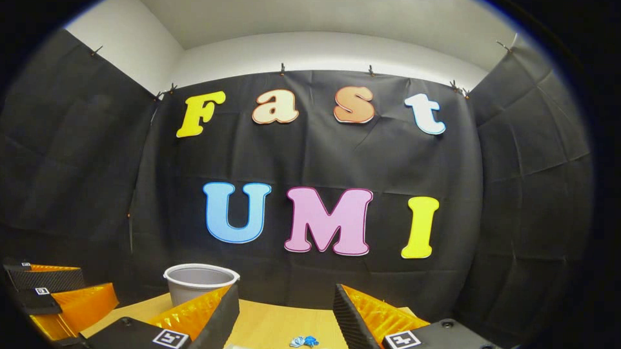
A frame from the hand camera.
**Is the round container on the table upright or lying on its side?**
The round container is standing upright.

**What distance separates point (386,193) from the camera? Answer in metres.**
0.804 meters

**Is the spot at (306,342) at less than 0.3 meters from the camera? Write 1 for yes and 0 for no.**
0

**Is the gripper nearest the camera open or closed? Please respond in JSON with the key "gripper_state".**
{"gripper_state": "open"}

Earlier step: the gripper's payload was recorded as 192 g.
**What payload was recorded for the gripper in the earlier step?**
192 g

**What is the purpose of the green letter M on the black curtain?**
The letter M on the black curtain is pink or light purple, not green, and it forms part of the displayed lettering.

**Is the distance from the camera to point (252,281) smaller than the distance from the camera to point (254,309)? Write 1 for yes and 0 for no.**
0

